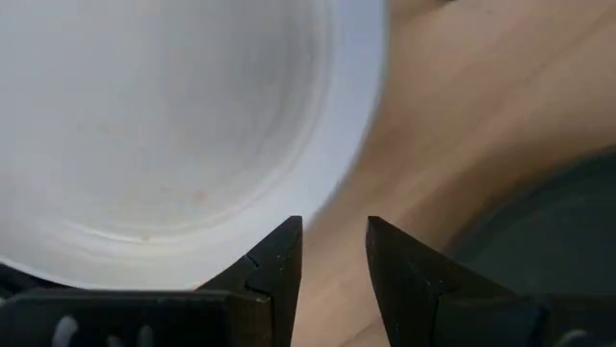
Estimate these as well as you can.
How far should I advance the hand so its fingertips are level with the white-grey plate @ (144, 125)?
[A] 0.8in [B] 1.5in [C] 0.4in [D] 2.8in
B

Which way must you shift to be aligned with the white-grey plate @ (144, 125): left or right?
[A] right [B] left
B

